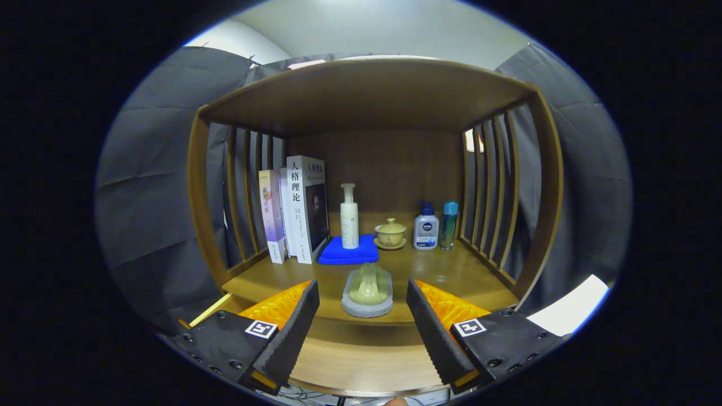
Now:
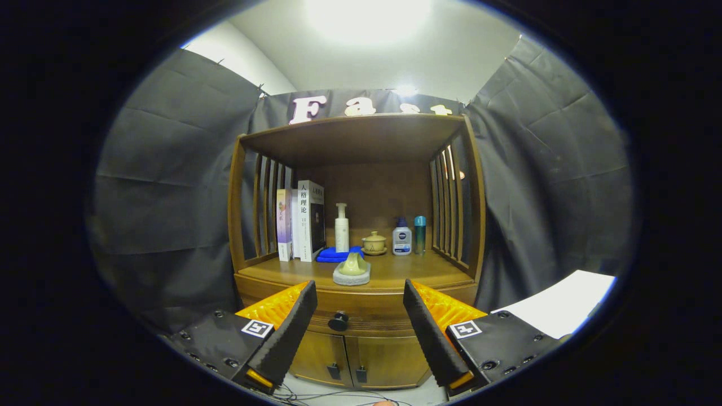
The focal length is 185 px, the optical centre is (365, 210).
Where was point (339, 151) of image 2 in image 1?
[344, 113]
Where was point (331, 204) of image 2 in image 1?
[335, 184]
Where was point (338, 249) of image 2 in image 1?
[345, 244]
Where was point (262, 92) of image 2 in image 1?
[252, 63]
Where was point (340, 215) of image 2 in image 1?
[347, 199]
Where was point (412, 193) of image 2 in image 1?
[438, 170]
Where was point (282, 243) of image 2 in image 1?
[272, 242]
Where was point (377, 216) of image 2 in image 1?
[394, 199]
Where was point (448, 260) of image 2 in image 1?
[484, 263]
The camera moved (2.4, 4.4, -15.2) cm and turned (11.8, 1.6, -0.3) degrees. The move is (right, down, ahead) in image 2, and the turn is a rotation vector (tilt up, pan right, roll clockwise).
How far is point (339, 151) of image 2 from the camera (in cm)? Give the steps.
In image 1: (344, 113)
Lens distortion: too large to triangulate
Depth by eye ~ 53.8 cm
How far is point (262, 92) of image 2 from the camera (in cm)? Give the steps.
In image 1: (252, 63)
Lens distortion: too large to triangulate
Depth by eye ~ 113.9 cm
